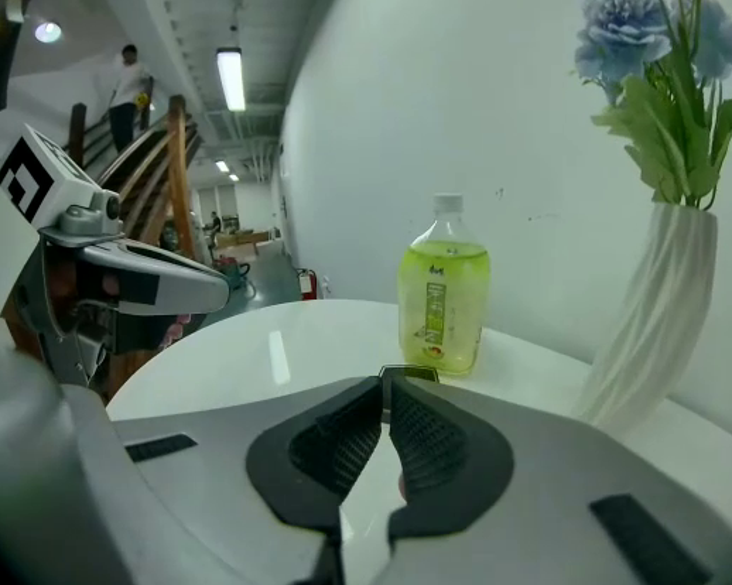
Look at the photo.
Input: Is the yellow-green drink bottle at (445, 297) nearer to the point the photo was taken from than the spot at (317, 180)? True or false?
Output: true
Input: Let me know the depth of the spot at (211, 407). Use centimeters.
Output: 22 cm
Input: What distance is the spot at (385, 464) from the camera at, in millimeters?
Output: 161 mm
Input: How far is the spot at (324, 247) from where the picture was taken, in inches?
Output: 54 in
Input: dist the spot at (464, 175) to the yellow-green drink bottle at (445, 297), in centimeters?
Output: 28 cm
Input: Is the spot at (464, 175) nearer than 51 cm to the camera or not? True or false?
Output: true
